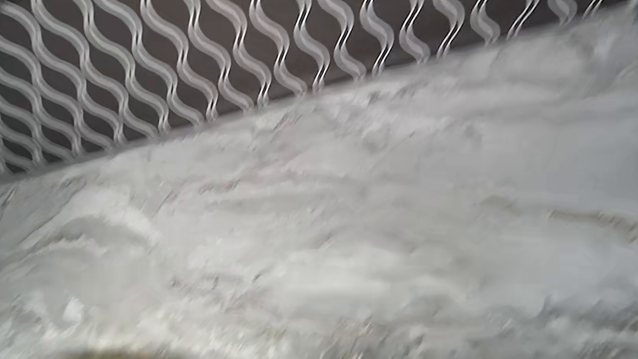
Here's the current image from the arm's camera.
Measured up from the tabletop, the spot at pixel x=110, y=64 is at 10.0 cm.
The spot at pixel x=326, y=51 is 2.8 cm above the tabletop.
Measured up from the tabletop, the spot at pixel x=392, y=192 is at 0.0 cm.
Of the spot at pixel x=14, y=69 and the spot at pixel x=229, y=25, the spot at pixel x=14, y=69 is higher.
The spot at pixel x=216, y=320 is 0.0 cm above the tabletop.
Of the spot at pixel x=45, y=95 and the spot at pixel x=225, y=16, the spot at pixel x=225, y=16 is higher.
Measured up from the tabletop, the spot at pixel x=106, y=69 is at 9.6 cm.
